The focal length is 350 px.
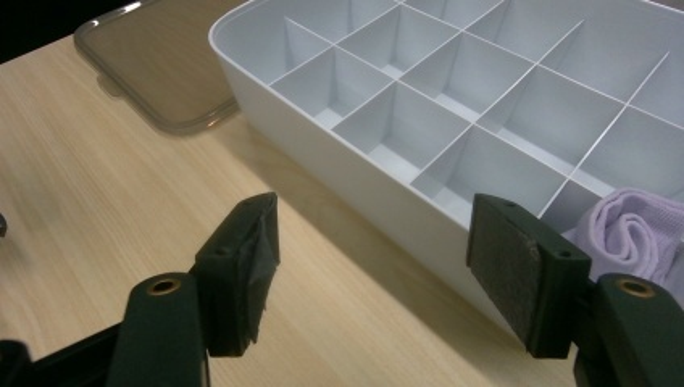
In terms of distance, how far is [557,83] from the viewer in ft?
0.784

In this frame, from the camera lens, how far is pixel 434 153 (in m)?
0.257

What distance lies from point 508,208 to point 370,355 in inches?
5.61

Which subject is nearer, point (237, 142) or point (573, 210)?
point (573, 210)

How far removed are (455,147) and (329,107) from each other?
0.127 m

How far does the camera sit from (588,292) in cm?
6.8

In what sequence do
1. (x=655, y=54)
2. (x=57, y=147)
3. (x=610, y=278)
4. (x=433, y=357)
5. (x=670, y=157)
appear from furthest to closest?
(x=57, y=147) > (x=655, y=54) > (x=670, y=157) > (x=433, y=357) > (x=610, y=278)

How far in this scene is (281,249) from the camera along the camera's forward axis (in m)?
0.235

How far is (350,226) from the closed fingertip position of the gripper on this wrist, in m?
0.131

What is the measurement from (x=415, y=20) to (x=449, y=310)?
23.2 centimetres

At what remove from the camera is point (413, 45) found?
310 mm

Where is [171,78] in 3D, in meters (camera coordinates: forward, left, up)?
(0.335, 0.163, 0.111)

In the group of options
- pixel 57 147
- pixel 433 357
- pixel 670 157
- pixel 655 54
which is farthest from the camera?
pixel 57 147

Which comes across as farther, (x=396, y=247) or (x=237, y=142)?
(x=237, y=142)

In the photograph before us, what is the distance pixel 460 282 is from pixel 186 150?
0.229 meters

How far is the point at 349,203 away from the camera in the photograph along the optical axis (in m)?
0.242

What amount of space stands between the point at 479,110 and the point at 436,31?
74 millimetres

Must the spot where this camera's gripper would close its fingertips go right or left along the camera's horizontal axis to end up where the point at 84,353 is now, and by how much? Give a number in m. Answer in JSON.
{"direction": "left", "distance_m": 0.051}

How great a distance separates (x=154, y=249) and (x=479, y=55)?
0.278 metres

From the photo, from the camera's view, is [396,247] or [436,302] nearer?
[436,302]

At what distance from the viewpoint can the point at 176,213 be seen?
0.830ft

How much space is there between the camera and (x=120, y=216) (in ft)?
0.830

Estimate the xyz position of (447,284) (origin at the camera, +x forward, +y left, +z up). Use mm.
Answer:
(216, -66, -56)

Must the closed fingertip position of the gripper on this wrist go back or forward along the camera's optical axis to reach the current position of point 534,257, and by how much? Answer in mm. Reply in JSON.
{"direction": "back", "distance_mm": 40}

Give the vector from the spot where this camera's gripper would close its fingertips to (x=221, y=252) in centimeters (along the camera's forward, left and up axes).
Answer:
(-4.3, 3.2, -0.5)

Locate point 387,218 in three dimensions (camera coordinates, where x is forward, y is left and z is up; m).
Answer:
(0.208, -0.028, -0.015)

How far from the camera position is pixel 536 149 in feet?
0.886
